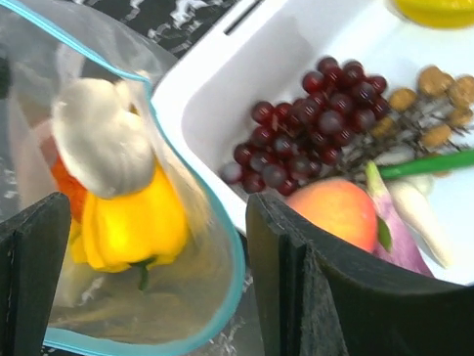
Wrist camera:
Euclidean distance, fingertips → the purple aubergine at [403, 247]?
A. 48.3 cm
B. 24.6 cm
B.
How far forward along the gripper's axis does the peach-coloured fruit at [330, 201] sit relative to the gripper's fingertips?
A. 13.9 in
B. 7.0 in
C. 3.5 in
C.
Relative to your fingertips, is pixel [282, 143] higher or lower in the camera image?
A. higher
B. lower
A.
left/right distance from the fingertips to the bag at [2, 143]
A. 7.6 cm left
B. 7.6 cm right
A.
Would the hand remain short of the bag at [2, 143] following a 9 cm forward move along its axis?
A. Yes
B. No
B.
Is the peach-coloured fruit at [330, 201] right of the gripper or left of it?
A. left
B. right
B.
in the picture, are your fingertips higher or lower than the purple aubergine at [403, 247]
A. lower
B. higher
B.
